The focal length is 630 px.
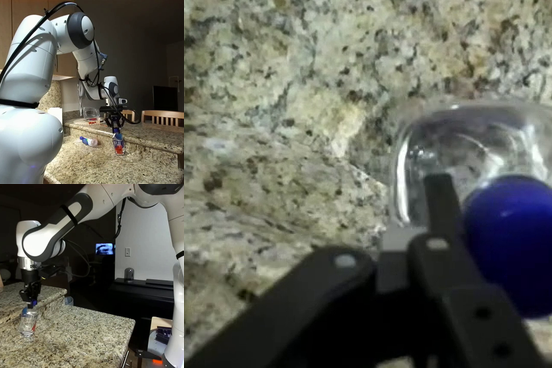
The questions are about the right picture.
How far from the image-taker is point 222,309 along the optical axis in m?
0.236

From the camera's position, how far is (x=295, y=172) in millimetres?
304

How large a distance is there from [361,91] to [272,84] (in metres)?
0.044

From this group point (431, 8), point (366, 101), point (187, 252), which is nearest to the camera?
point (187, 252)

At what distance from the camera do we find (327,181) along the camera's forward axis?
1.011 feet

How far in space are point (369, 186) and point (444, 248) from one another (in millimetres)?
192

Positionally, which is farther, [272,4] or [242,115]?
[242,115]

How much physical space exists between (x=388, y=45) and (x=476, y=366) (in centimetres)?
23.4

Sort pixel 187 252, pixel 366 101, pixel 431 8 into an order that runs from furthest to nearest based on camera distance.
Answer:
pixel 366 101
pixel 431 8
pixel 187 252

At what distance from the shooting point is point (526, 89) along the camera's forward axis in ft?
1.005

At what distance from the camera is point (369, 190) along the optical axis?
1.032ft

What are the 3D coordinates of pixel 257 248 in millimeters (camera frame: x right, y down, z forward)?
(-40, 23, 232)

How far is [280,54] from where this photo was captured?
0.308 meters

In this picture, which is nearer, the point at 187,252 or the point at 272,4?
the point at 187,252

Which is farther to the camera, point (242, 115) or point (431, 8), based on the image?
point (242, 115)

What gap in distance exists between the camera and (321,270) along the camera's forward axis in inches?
4.65

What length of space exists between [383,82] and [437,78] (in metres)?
0.026

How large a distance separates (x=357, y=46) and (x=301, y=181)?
2.78 inches

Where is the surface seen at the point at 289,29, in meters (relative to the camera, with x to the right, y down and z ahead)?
(-0.037, -0.074, 0.302)

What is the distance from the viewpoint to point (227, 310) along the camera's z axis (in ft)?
0.775

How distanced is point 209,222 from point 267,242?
0.073 ft

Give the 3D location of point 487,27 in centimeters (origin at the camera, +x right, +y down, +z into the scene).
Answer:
(5.6, -7.4, 29.3)

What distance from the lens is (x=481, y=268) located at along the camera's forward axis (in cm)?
14.3
